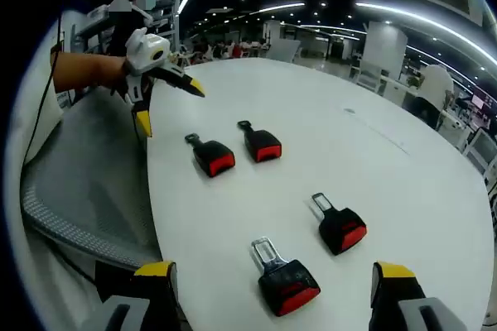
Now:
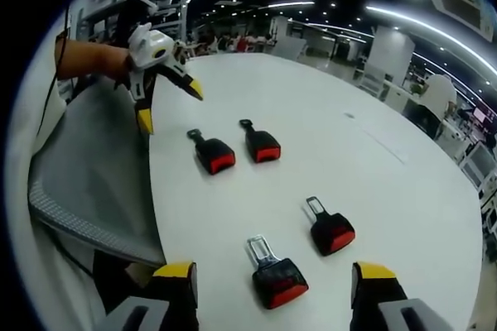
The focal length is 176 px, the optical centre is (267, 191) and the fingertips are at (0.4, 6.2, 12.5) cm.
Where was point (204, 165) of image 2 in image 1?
[202, 168]
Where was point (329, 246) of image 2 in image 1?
[340, 244]
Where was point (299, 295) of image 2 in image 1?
[310, 299]
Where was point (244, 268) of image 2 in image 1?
[249, 273]
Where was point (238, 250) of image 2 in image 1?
[242, 254]
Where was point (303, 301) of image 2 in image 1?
[315, 305]
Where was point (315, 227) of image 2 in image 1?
[323, 225]
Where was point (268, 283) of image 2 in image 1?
[276, 288]
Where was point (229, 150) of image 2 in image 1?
[228, 151]
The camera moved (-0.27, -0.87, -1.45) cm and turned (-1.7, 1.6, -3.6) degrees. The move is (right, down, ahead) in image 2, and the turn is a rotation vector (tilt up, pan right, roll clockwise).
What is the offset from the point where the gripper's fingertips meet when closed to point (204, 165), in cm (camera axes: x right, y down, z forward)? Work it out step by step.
Same point in image 1: (202, 168)
Lens distortion: small
Without the rotation = (202, 168) rotated by (1.7, -1.6, 3.6) degrees = (198, 158)
Disparity in y = 158 - 165 = -7 px, too small to triangulate
Depth by eye ≈ 29.2 cm
Right of the camera ≈ -11.1 cm
Down from the camera ≈ -4.6 cm
Offset = (right, down, depth) - fingertips = (-11.1, -4.6, 29.2) - (0.4, 6.2, 12.5) = (-11.5, -10.8, 16.7) cm
Between the fingers? no
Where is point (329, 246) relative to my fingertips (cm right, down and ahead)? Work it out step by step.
Same point in image 1: (340, 244)
Lens distortion: small
Without the rotation = (340, 244) rotated by (1.7, -1.6, 3.6) degrees = (330, 242)
Disparity in y = 242 - 246 = -4 px, too small to triangulate
Depth by eye ≈ 21.2 cm
Right of the camera ≈ 8.1 cm
Down from the camera ≈ 7.2 cm
Offset = (right, down, depth) - fingertips = (8.1, 7.2, 21.2) - (0.4, 6.2, 12.5) = (7.7, 1.0, 8.7) cm
Between the fingers? no
